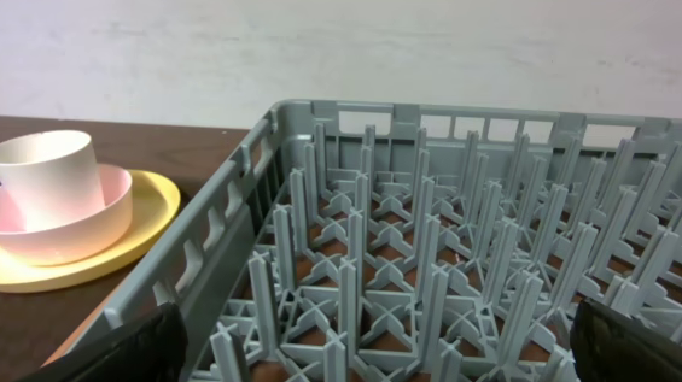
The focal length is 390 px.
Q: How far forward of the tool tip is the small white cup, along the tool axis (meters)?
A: 0.22 m
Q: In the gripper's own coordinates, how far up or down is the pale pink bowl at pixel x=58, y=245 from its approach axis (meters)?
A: 0.10 m down
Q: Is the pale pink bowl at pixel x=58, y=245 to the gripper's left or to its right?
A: Left
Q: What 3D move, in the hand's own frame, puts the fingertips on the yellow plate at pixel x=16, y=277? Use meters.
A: 0.29 m left; 0.12 m down; 0.18 m forward
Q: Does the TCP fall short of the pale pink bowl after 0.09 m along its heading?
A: Yes
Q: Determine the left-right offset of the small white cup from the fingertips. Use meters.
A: 0.27 m left
